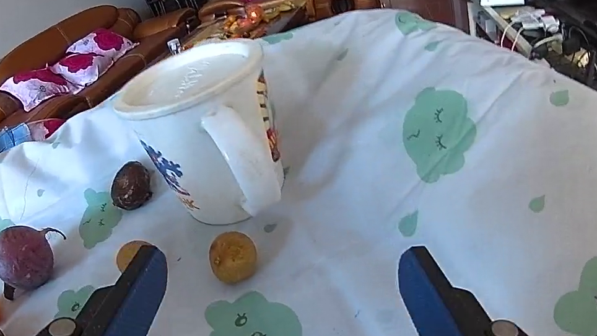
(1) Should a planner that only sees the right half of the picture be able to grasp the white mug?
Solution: no
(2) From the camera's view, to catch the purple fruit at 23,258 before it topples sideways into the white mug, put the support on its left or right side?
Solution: right
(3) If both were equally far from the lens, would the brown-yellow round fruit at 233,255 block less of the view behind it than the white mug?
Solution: yes
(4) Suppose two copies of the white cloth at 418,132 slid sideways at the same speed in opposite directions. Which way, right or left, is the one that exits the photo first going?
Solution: right
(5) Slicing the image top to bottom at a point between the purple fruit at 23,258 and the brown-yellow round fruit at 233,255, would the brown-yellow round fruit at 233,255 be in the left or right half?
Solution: right
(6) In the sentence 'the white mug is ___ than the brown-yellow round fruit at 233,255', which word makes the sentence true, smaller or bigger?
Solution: bigger
